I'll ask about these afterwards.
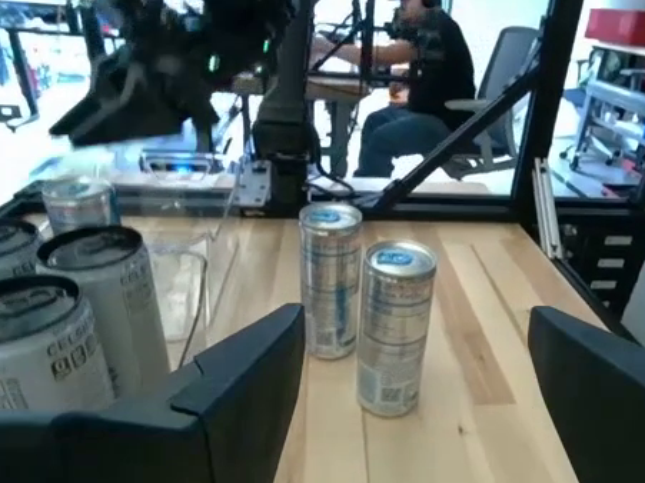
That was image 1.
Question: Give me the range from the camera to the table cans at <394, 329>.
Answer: 33.2 centimeters

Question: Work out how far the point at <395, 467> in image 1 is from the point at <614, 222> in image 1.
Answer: 58.9 centimeters

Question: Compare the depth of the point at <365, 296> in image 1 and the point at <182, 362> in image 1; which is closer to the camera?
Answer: The point at <365, 296> in image 1

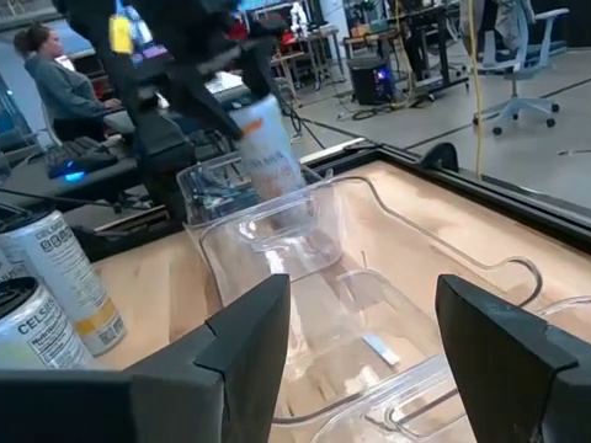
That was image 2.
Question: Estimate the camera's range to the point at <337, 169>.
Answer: 73.7 centimeters

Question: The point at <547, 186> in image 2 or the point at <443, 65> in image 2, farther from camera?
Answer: The point at <443, 65> in image 2

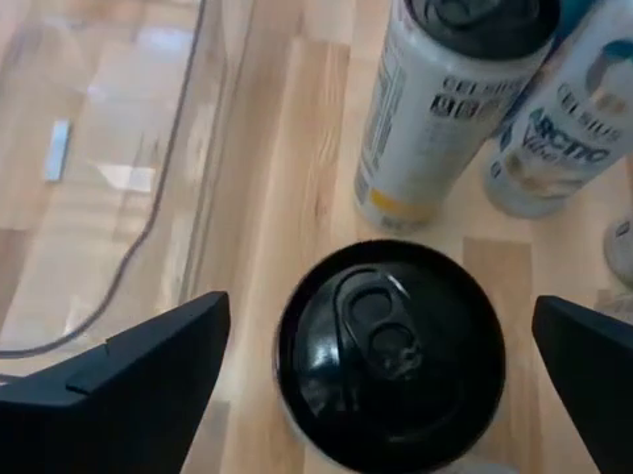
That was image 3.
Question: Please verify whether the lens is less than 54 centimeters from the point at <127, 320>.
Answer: Yes

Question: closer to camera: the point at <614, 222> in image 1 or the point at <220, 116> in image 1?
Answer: The point at <220, 116> in image 1

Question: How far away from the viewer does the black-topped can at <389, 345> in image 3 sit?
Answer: 11.8 centimeters

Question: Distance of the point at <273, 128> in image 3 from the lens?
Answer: 29.9 centimeters

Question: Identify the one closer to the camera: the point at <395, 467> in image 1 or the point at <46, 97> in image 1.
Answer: The point at <395, 467> in image 1

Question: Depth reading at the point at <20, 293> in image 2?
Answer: 24.0 centimeters

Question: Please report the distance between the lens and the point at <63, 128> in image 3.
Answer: 29.3 centimeters

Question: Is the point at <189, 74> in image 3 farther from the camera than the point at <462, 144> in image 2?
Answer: No

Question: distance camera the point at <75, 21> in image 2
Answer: 60.9 centimeters

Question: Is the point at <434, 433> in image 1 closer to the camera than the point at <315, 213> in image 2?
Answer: Yes

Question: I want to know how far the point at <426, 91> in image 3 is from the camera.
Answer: 14.9 centimeters

